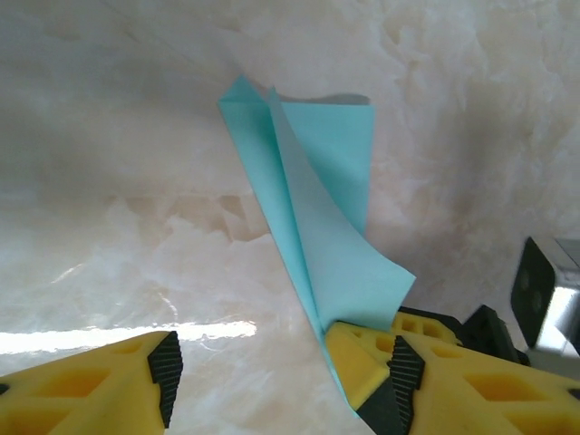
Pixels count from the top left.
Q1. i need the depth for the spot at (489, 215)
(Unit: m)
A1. Approximately 0.261 metres.

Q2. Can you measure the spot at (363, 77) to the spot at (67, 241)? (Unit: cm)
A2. Approximately 14.6 centimetres.

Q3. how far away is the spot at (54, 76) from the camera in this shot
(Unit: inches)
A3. Approximately 4.4 inches.

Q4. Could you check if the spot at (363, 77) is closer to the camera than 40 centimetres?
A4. Yes.

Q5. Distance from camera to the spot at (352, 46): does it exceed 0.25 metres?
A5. No.

